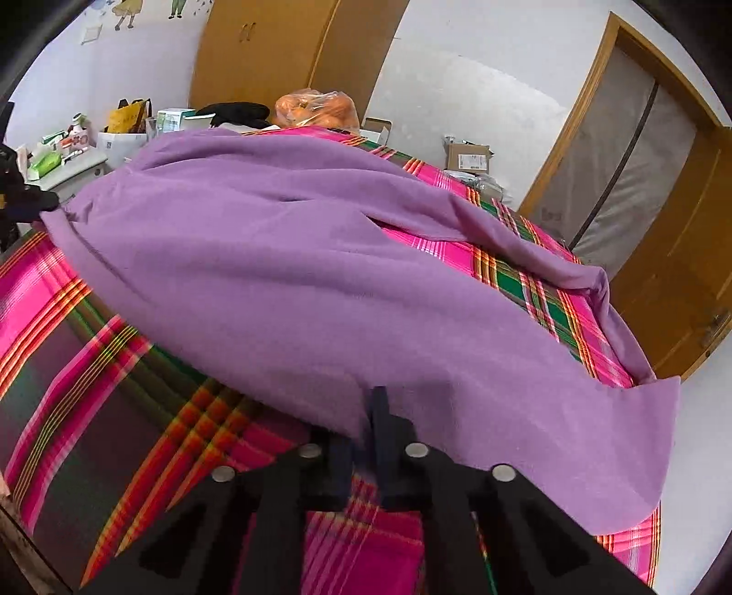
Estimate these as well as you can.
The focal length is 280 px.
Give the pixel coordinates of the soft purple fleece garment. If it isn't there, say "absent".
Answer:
(283, 274)
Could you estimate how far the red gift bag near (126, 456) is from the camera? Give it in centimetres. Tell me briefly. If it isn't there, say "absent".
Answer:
absent
